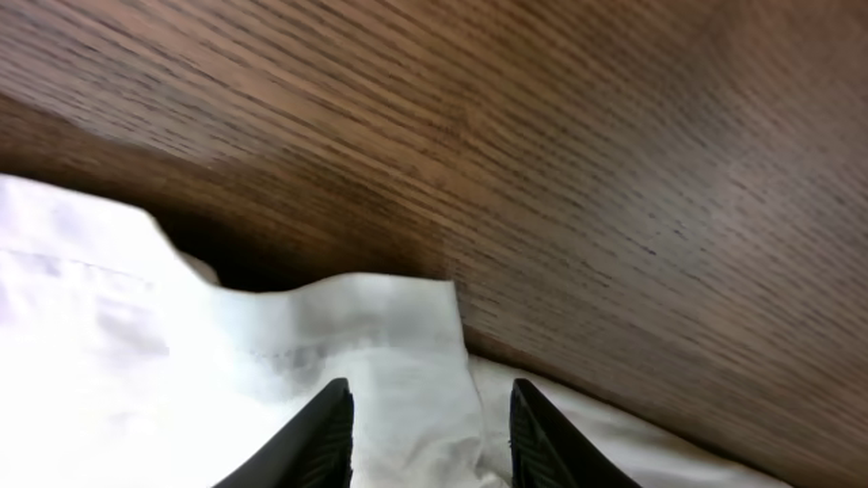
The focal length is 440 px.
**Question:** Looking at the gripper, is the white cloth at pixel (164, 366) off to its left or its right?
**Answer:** left

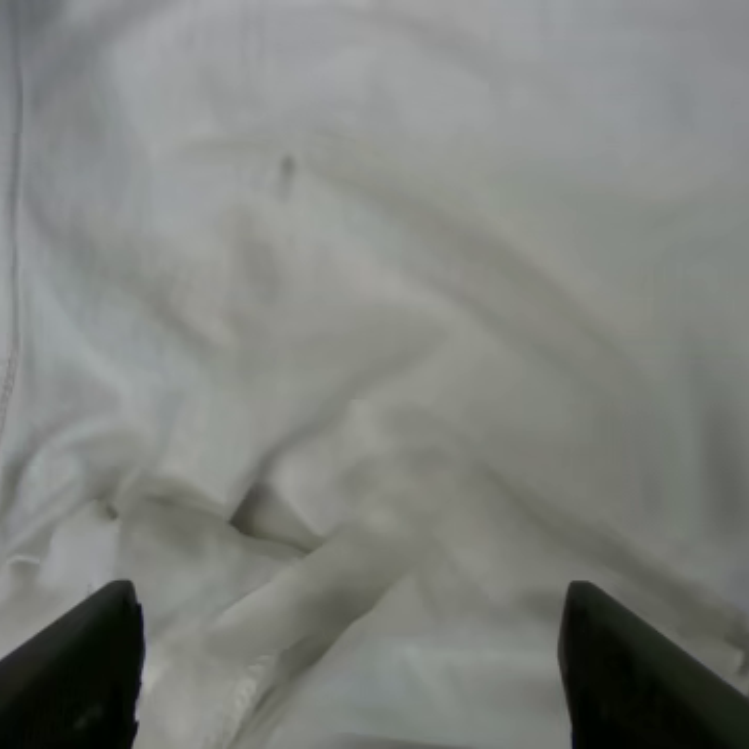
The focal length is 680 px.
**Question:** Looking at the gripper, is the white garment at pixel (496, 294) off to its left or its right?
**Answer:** right

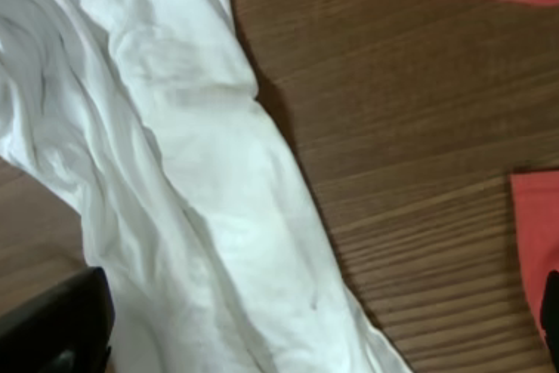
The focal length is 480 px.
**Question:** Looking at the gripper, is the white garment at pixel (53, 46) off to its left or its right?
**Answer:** left

